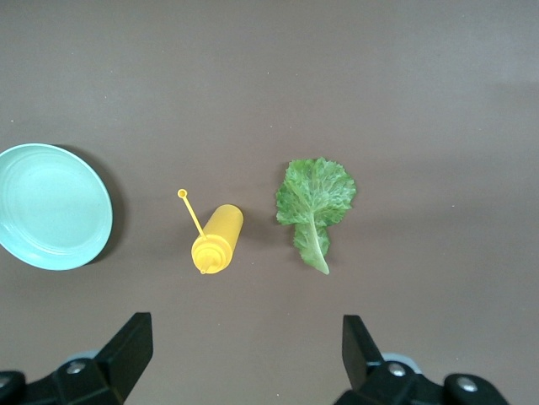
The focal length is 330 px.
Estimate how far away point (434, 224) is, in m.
0.508
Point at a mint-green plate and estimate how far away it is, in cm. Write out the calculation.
Pixel: (55, 200)
Endpoints: (56, 147), (56, 269)
Apparent span = 269 − 147 = 122 px
Actual span ≈ 19.5 cm
Depth = focal length × actual span ÷ apparent span = 330 × 19.5 ÷ 122 = 52.7 cm
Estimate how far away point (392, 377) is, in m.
0.100
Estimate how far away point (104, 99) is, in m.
0.471
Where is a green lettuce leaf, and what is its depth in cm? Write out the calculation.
Pixel: (317, 191)
Endpoints: (297, 247), (327, 160)
Apparent span = √((327 − 297)² + (247 − 160)²) = 92 px
Actual span ≈ 13.8 cm
Depth = focal length × actual span ÷ apparent span = 330 × 13.8 ÷ 92 = 49.5 cm
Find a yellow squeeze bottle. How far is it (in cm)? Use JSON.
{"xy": [212, 251], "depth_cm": 36.2}
